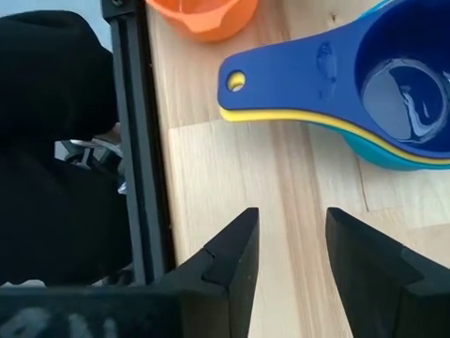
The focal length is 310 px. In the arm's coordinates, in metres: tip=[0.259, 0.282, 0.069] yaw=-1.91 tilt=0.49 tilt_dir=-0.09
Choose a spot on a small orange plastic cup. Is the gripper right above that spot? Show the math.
Small orange plastic cup: pixel (208, 20)
Going straight down, the gripper lands at: (297, 212)
Offset right in the image ≈ -0.050 m
Offset up in the image ≈ 0.110 m
Image right, in the arm's axes = (cos(yaw), sin(yaw)) = (cos(-1.91), sin(-1.91)) = (-0.333, -0.943)
Image up, in the arm's axes = (-sin(yaw), cos(yaw)) = (0.943, -0.333)
Move = offset right × image right + offset up × image up = -0.050 × (-0.333, -0.943) + 0.110 × (0.943, -0.333) = (0.120, 0.011) m
Goal = tip + move = (0.259, 0.282) + (0.120, 0.011) = (0.379, 0.293) m
Distance to move = √(0.120² + 0.011²) = 0.121 m
Lined up (within 0.02 m)? 0.121 ≥ 0.02, so no
